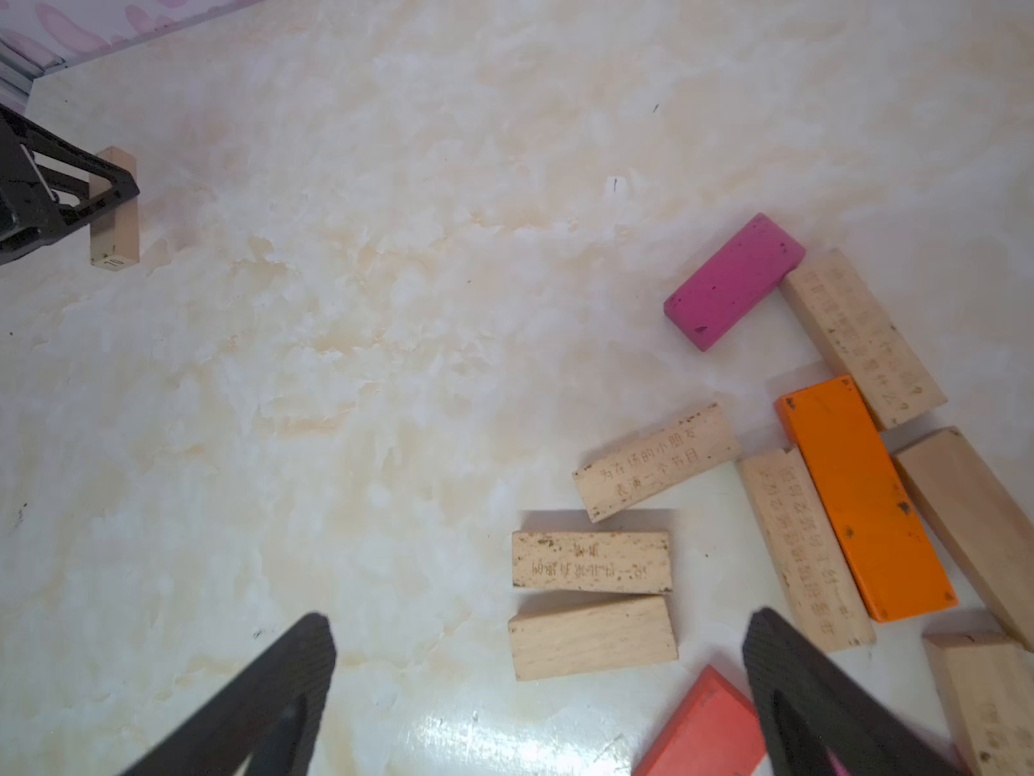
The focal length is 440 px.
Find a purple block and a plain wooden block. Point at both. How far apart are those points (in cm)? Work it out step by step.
Purple block: at (745, 270), depth ≈ 20.7 cm
Plain wooden block: at (616, 634), depth ≈ 19.5 cm
Difference across the image ≈ 16.8 cm
Depth difference = 20.7 - 19.5 = 1.2 cm
Distance = sqrt(difference across the image^2 + depth difference^2) = sqrt(16.8^2 + 1.2^2) = 16.8 cm
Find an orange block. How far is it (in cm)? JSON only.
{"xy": [892, 559], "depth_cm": 17.2}
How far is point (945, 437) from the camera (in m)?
0.176
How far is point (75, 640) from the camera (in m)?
0.310
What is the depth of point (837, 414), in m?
0.186
